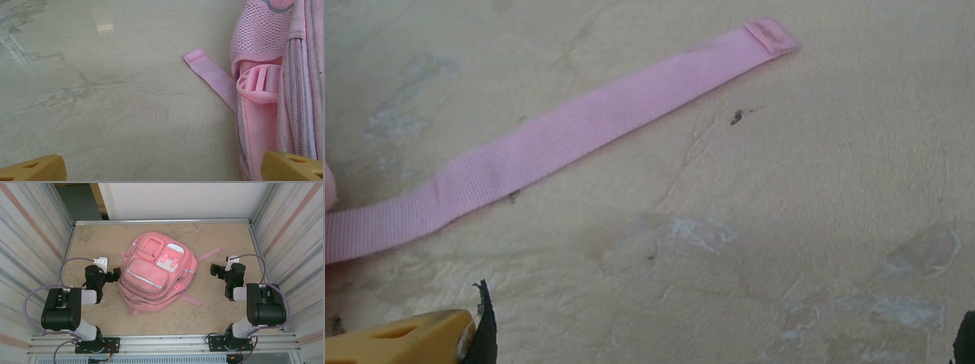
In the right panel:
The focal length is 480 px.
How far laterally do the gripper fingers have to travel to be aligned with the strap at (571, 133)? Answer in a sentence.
The side-to-side move that centers the gripper on the strap at (571, 133) is 63 mm to the left.
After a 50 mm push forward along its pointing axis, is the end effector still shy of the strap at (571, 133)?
Yes
